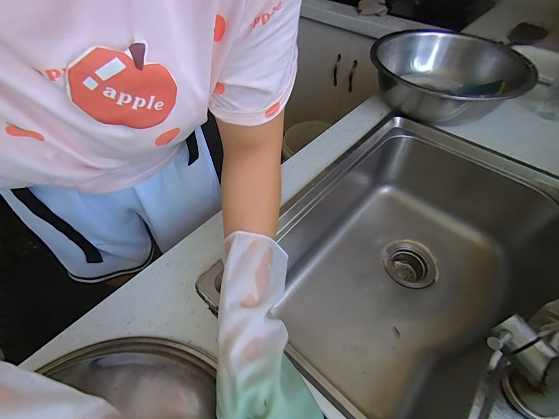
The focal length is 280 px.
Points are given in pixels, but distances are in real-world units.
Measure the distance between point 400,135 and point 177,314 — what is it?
55.5cm

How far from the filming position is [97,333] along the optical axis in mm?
351

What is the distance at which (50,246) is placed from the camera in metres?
0.55

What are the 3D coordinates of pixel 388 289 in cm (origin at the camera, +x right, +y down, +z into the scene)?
(22.2, 16.4, 56.7)

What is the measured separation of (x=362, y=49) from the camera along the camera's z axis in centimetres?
107.8

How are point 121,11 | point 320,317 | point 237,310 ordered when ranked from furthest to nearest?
point 320,317, point 237,310, point 121,11

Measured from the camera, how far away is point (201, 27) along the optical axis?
0.20m

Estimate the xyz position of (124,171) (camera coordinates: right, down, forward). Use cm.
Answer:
(-22.8, -5.6, 40.8)

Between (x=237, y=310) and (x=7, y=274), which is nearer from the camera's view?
(x=237, y=310)

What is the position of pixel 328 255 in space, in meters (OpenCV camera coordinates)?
(0.106, 0.100, 0.608)

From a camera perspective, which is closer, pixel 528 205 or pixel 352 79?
pixel 528 205

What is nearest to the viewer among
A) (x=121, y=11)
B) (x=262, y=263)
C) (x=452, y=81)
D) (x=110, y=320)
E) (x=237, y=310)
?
(x=121, y=11)

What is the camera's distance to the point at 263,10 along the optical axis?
205 mm

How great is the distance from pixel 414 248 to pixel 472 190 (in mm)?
170

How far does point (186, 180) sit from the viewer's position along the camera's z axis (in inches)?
20.75

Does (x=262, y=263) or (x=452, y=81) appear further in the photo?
(x=452, y=81)

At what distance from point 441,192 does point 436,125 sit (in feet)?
0.51

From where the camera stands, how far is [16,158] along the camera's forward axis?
0.20 meters

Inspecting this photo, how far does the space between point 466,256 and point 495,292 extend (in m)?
0.09

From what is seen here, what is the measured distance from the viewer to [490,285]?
54.8cm

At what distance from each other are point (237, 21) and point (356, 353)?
51.9cm

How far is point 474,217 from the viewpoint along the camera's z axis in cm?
61.6

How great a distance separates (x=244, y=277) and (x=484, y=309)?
1.640 ft
